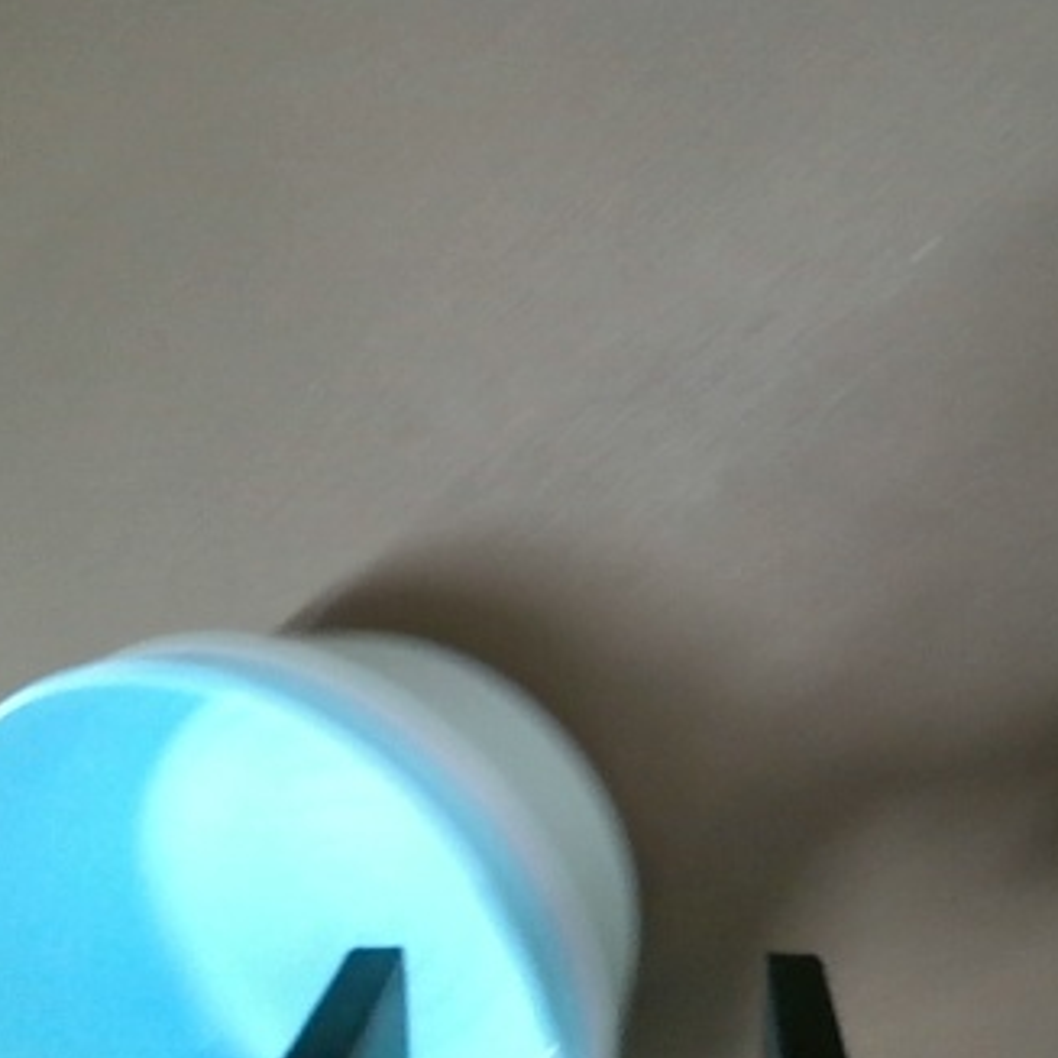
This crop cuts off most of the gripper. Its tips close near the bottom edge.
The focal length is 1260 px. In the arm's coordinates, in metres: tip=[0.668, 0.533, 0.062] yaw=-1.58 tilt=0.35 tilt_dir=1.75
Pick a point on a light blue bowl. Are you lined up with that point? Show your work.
Light blue bowl: at (156, 849)
Where the gripper would land: (720, 849)
Error right in the image ≈ -0.102 m
Error up in the image ≈ -0.004 m
Image right, in the arm's axes = (cos(yaw), sin(yaw)) = (cos(-1.58), sin(-1.58)) = (-0.009, -1.000)
Image up, in the arm's axes = (-sin(yaw), cos(yaw)) = (1.000, -0.009)
Move = error right × image right + error up × image up = -0.102 × (-0.009, -1.000) + (-0.004) × (1.000, -0.009) = (-0.003, 0.102) m
Goal = tip + move = (0.668, 0.533) + (-0.003, 0.102) = (0.665, 0.635) m
Distance to move = √((-0.003)² + 0.102²) = 0.102 m
Lined up (within 0.02 m)? 0.102 ≥ 0.02, so no
